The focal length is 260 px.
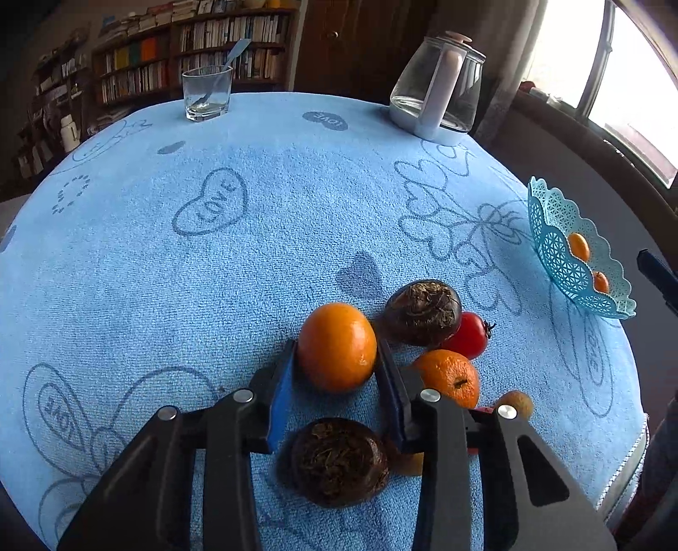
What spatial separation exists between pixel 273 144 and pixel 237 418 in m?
0.266

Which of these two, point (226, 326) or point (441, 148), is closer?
point (226, 326)

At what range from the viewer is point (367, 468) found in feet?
0.264

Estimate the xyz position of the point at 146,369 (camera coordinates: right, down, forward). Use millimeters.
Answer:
(-97, 46, 102)

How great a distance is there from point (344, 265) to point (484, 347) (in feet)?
0.334

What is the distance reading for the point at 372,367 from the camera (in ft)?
0.353

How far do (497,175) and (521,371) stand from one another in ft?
1.087

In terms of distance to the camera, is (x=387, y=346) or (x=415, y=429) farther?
(x=387, y=346)

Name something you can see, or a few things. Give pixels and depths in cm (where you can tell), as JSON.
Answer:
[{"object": "small yellowish fruit", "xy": [515, 403]}, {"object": "large orange", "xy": [337, 348], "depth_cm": 10.1}, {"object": "mandarin", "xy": [449, 377], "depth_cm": 10.1}, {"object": "tomato", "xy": [468, 335], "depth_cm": 12.8}]

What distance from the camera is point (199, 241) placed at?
6.16 inches

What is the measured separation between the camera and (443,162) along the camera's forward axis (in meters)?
0.306

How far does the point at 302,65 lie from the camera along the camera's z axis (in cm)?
136.2

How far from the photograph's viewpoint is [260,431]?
6.6 cm

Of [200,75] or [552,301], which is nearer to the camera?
[552,301]

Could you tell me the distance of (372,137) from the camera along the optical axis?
307mm

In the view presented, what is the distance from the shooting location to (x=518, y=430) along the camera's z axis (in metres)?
0.054

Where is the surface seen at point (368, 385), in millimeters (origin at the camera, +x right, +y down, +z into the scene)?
(16, 53, 124)

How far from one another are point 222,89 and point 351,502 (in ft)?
1.451
